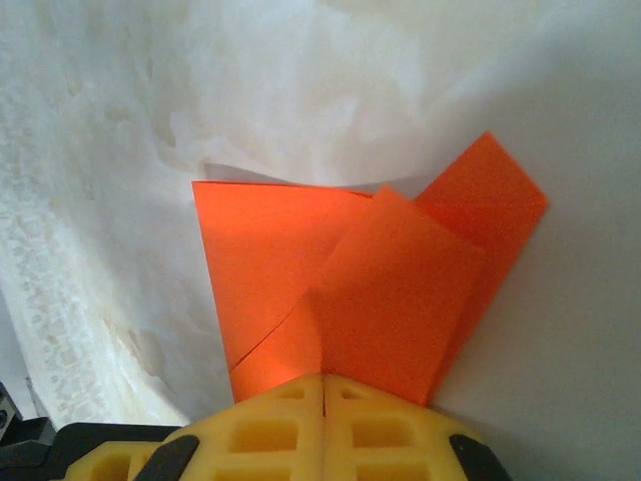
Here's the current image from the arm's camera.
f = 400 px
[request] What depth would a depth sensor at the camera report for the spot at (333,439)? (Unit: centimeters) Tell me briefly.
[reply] Somewhere near 6.3 cm.
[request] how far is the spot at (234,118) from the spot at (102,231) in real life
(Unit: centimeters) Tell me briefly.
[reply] About 12.1 cm apart.
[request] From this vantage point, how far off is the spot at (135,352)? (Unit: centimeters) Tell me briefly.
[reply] 19.4 cm.
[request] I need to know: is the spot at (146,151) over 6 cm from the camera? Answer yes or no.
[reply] yes
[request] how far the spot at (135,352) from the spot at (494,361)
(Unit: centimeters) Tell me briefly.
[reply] About 18.1 cm apart.
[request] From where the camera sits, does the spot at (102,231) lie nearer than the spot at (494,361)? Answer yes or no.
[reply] no
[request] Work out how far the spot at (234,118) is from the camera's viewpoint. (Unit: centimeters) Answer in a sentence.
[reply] I'd estimate 9.1 cm.
